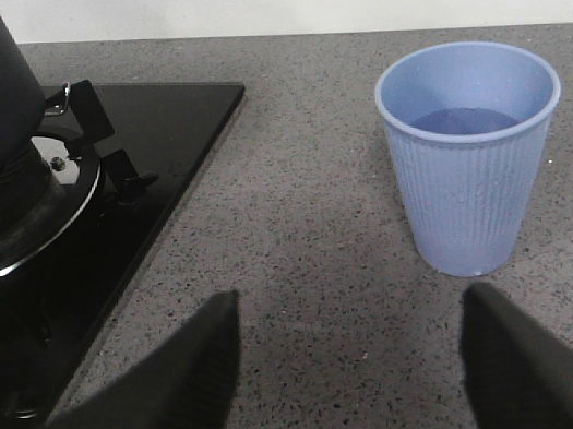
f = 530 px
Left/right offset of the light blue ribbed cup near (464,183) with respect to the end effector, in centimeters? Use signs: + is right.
5.0
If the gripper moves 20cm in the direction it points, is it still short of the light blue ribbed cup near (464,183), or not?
no
